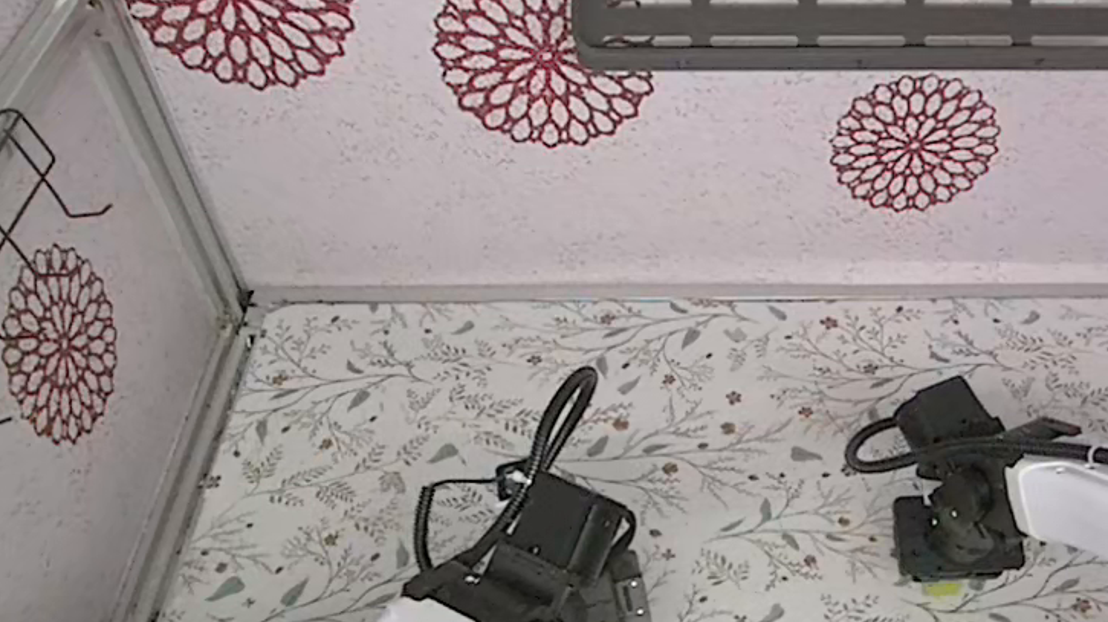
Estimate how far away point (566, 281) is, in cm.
127.5
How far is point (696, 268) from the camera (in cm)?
126.6
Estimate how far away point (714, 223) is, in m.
1.234
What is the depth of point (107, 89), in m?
1.035
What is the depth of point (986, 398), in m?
1.149
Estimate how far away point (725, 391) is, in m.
1.162
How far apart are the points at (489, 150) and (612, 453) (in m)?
0.330
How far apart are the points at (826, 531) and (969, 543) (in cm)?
22.1
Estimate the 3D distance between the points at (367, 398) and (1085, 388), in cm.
73.1
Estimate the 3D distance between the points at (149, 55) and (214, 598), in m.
0.502
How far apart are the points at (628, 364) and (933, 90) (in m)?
0.408
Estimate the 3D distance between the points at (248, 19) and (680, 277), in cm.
49.9
